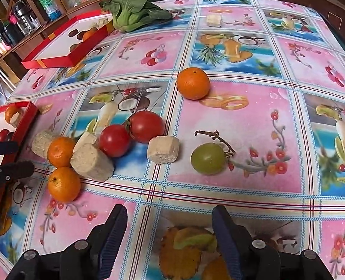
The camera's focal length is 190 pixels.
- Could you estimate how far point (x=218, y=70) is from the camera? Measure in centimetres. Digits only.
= 22.4
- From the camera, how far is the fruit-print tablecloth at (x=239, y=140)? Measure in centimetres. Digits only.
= 16.8
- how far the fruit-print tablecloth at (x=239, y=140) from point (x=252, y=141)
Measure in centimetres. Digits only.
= 1.3
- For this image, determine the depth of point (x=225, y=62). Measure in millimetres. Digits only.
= 233
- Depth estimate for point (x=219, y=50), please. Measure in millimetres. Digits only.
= 251
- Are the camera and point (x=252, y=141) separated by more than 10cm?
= yes
